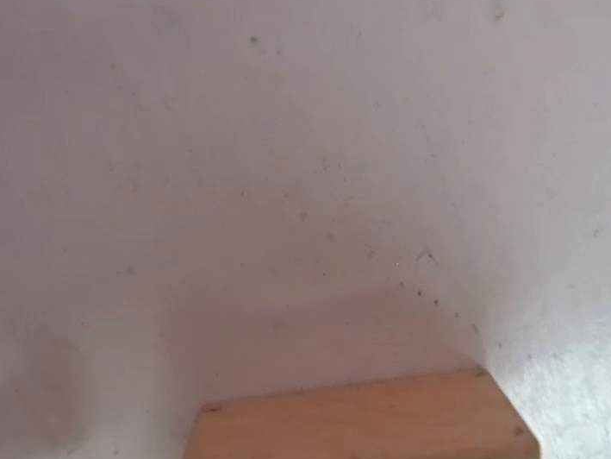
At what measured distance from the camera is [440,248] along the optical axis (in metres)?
0.113

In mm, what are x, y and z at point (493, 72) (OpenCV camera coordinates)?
(36, -28, 106)

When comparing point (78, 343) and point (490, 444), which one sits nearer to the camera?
point (490, 444)

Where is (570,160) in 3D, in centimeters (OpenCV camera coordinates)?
(5.3, -1.3, 10.9)

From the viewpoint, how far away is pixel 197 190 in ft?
0.364

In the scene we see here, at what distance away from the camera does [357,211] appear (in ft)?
0.366

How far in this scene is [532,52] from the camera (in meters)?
0.105

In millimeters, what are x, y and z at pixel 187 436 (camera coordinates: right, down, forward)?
(-23, 39, 120)

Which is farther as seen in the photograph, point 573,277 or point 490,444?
point 573,277

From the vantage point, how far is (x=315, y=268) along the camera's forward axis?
0.114 metres

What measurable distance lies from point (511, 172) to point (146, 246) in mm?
71

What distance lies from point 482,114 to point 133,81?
6.4 cm

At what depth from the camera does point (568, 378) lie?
0.388 ft

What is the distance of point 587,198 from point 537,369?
0.117 feet

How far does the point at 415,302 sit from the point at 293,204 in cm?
3.1

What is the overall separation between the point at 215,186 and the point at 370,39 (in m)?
0.038

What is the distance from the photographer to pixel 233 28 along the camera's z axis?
0.105 metres

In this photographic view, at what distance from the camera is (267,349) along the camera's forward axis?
0.117 metres

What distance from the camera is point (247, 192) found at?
0.111 metres

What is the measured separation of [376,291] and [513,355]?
0.033 metres

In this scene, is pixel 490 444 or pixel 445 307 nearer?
pixel 490 444
